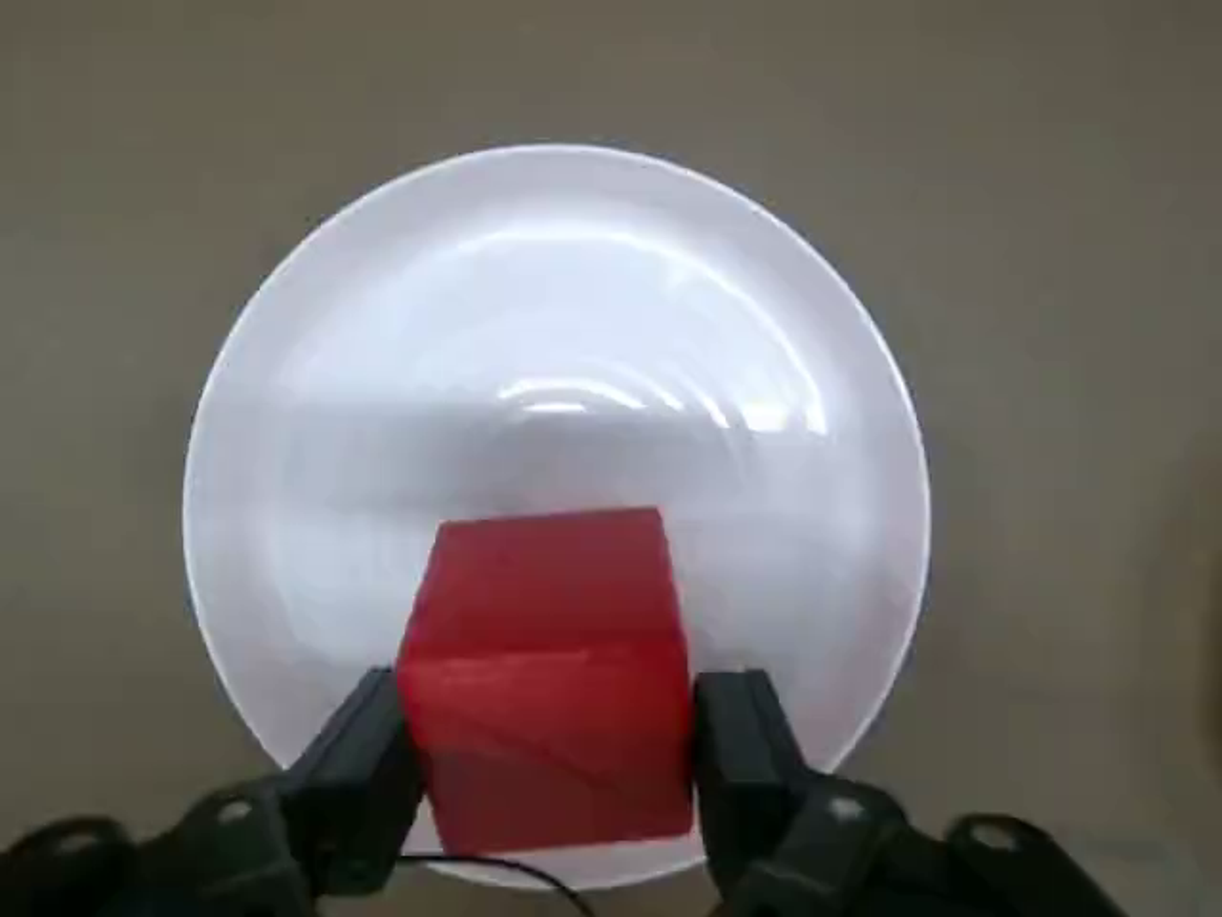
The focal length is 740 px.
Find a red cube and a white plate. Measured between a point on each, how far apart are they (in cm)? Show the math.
Red cube: pixel (541, 669), depth: about 11.6 cm
White plate: pixel (527, 329), depth: about 19.2 cm
Difference across the image: about 6.8 cm
Depth difference = 19.2 - 11.6 = 7.6 cm
Straight-line distance = sqrt(difference across the image^2 + depth difference^2) = sqrt(6.8^2 + 7.6^2) = 10.2 cm
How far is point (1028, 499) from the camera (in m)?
0.196
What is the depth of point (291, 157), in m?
0.195
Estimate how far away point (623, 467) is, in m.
0.195
